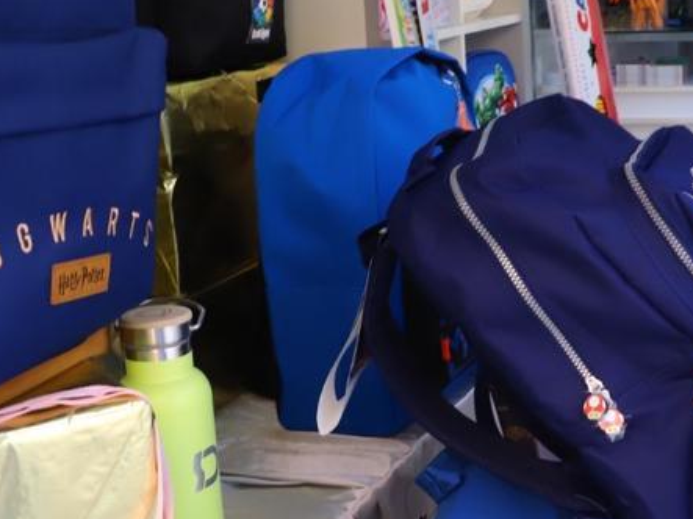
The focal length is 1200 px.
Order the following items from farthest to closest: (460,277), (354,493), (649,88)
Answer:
(649,88), (354,493), (460,277)

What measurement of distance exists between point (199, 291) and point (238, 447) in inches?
8.5

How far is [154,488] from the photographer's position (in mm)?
884

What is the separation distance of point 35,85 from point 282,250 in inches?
23.1

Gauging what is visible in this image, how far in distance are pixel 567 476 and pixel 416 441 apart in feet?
1.30

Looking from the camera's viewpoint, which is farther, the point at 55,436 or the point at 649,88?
the point at 649,88

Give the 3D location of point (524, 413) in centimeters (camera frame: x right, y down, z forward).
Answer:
(16, 14, 106)

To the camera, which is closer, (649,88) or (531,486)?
(531,486)

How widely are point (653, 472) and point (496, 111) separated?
1440 millimetres

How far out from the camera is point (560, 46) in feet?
9.97

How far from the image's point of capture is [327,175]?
1376 millimetres

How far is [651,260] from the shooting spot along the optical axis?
3.24 feet

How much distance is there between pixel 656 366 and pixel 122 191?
0.46m

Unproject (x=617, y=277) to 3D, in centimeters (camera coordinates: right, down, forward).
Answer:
(23, 2, 99)

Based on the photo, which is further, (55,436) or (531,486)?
(531,486)

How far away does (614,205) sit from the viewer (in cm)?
101

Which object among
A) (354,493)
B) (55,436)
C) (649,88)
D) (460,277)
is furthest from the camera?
(649,88)

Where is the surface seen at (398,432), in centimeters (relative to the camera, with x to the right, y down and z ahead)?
(6, 20, 145)

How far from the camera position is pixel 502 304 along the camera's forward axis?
102 cm

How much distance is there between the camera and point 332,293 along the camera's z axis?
141cm

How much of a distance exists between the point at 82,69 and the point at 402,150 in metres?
0.51

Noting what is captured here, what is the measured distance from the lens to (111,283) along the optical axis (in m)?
0.99

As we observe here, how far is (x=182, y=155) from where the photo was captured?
1.52 metres
